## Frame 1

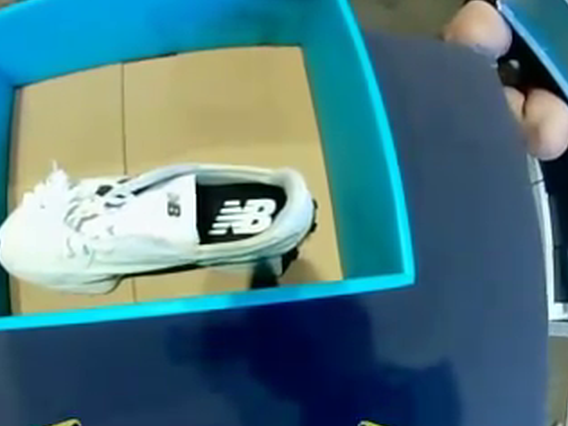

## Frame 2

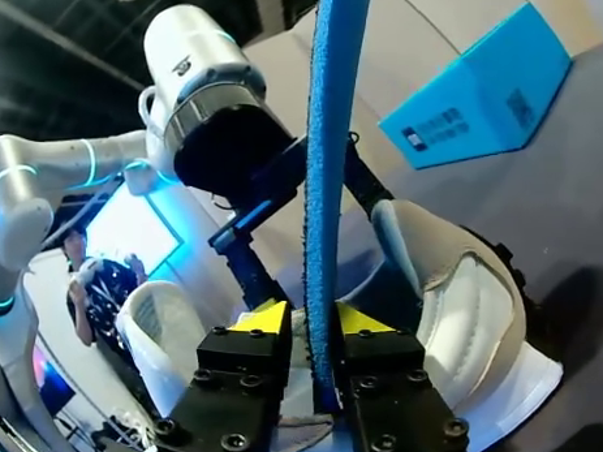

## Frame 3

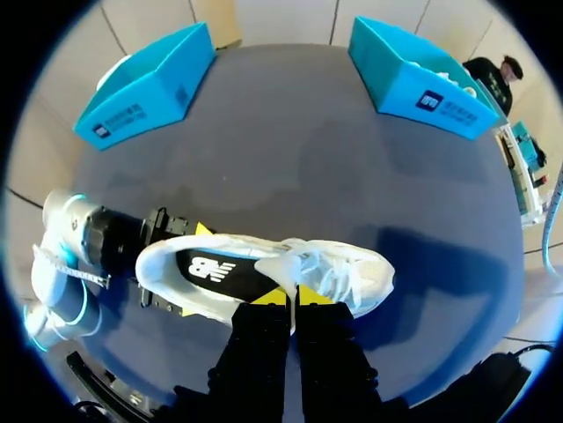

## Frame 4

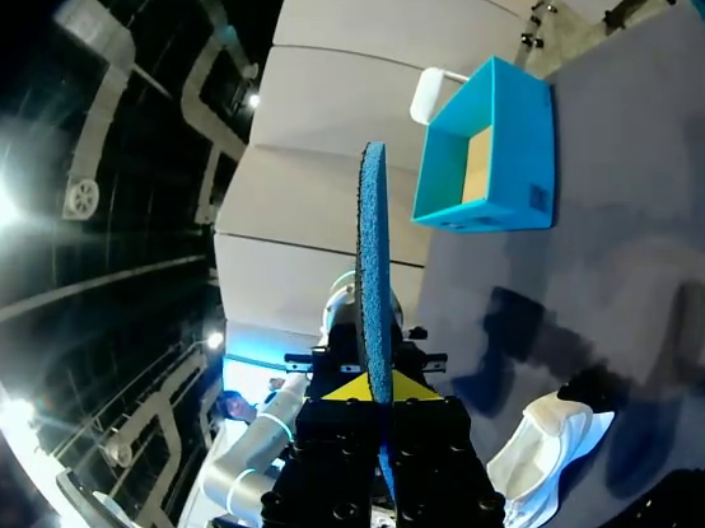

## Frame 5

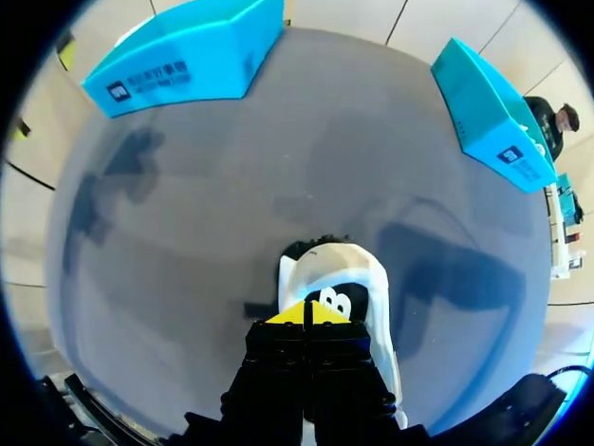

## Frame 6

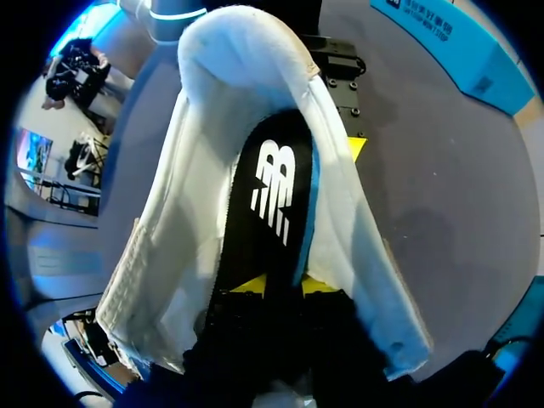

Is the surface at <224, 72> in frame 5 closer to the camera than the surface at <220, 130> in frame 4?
yes
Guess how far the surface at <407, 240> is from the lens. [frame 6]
122 mm
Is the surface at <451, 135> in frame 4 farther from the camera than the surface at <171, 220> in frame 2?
no
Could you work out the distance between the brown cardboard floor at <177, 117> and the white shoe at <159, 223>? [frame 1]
174 mm
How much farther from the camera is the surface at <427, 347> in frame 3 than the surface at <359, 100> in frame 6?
63 mm
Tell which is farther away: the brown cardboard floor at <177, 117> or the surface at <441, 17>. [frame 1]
the surface at <441, 17>
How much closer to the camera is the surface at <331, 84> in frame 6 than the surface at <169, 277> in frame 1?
269 mm
